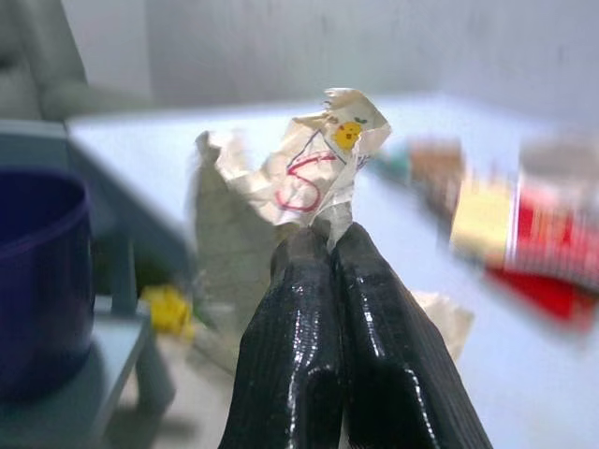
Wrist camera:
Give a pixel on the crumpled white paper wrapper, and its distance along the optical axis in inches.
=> <299, 174>, 5.1 inches
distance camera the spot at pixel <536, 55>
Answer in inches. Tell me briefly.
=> Close to 31.6 inches.
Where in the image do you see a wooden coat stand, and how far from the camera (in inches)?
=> I don't see the wooden coat stand anywhere in the frame.
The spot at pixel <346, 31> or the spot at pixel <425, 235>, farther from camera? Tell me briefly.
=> It's the spot at pixel <346, 31>.
